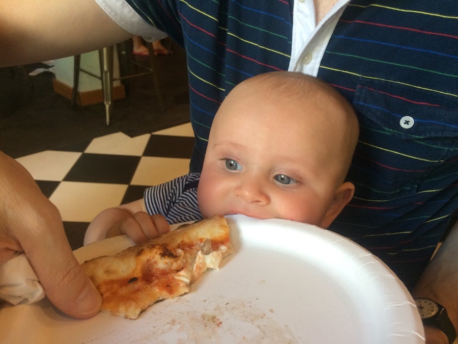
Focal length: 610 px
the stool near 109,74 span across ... 43 cm
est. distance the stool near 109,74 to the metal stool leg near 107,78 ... 3 cm
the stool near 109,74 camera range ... 312 cm
